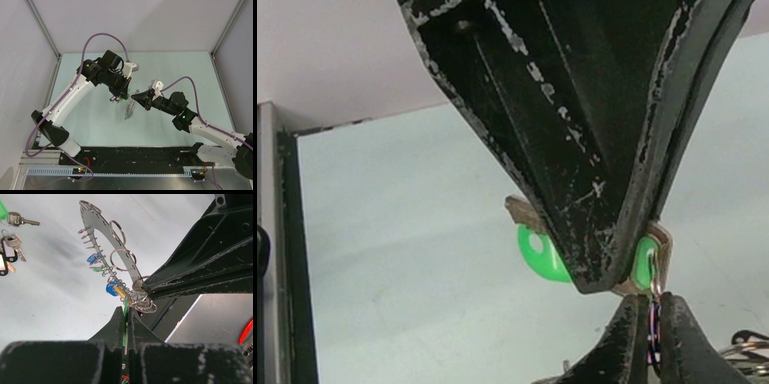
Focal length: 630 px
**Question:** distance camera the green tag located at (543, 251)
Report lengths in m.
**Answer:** 0.177 m.

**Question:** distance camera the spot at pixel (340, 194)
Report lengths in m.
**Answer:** 0.622 m.

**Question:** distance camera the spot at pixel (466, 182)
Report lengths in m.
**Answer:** 0.609 m.

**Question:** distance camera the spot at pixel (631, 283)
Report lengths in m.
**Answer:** 0.164 m.

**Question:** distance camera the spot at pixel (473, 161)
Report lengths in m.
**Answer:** 0.632 m.

